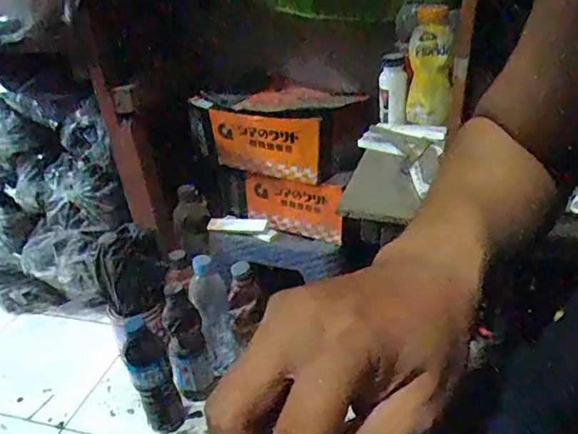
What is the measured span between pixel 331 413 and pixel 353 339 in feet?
0.09

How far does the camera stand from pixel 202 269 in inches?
34.76

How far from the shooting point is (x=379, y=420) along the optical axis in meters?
0.20

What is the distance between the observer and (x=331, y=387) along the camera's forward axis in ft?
0.62

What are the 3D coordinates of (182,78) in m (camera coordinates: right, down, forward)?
(-0.167, -0.216, 0.828)

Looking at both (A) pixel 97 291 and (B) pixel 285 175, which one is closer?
(B) pixel 285 175

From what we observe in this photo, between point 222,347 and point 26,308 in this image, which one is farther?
point 26,308

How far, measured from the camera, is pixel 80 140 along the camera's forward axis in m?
0.90

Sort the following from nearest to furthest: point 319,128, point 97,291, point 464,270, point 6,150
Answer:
1. point 464,270
2. point 319,128
3. point 6,150
4. point 97,291

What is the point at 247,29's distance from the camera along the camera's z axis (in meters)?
0.91

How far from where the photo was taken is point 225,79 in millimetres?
887

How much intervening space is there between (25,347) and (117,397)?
10.05 inches

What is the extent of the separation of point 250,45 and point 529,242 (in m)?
0.69

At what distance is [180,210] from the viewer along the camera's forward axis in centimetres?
96.3

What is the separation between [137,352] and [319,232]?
0.34 meters

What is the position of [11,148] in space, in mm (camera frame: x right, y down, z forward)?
(-474, -118, 902)

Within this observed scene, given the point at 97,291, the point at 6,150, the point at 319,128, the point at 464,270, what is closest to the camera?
the point at 464,270

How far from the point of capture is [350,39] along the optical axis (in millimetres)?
954

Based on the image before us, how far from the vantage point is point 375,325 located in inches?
7.91

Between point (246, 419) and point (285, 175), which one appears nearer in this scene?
point (246, 419)

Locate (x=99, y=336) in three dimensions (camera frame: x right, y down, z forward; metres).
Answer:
(-0.394, 0.248, 1.098)

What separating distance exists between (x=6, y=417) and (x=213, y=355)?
1.213 ft

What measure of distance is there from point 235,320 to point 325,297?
69.6 cm
